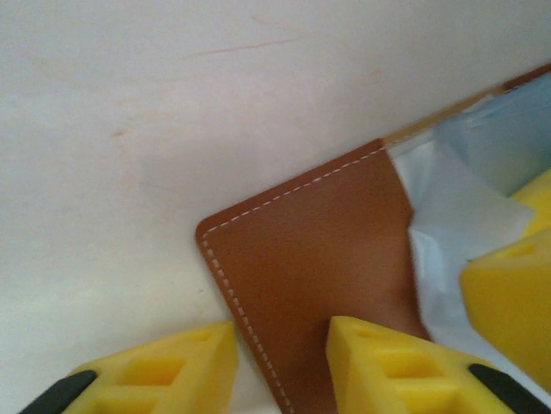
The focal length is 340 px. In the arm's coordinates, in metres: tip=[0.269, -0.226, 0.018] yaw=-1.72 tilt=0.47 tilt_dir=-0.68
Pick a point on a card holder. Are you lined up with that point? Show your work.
Card holder: pixel (312, 250)
Spot straight below the gripper: (281, 331)
Gap right in the picture ~ 0.010 m
Gap up in the picture ~ 0.022 m
Picture right, in the arm's axes = (cos(yaw), sin(yaw)) = (cos(-1.72), sin(-1.72)) = (-0.149, -0.989)
Picture up, in the arm's axes = (-sin(yaw), cos(yaw)) = (0.989, -0.149)
Move = gap right * picture right + gap up * picture up = 0.010 * (-0.149, -0.989) + 0.022 * (0.989, -0.149) = (0.020, -0.013) m
Target = tip + move = (0.269, -0.226) + (0.020, -0.013) = (0.289, -0.239) m
Length of the move = sqrt(0.020**2 + (-0.013)**2) = 0.024 m
Lined up (within 0.02 m)? 0.024 >= 0.02, so no
